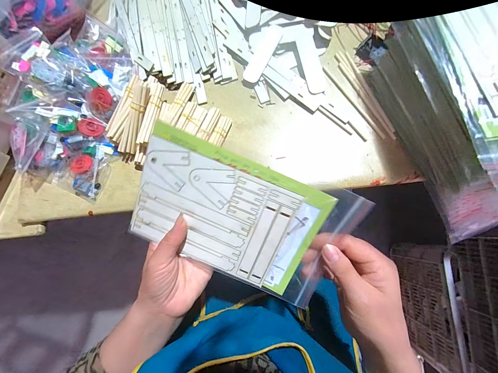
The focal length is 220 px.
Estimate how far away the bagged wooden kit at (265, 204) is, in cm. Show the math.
Opposite edges: (151, 135), (357, 225)
True size ~ 26.0 cm
Size in the image = sqrt((357 - 151)**2 + (225 - 135)**2) = 225 px
Depth = focal length * true size / size in the image = 220 * 26.0 / 225 = 25.4 cm
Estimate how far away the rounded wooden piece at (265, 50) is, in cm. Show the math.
Opposite edges: (277, 25), (247, 81)
True size ~ 10.6 cm
Size in the image = sqrt((277 - 247)**2 + (81 - 25)**2) = 64 px
Depth = focal length * true size / size in the image = 220 * 10.6 / 64 = 36.4 cm
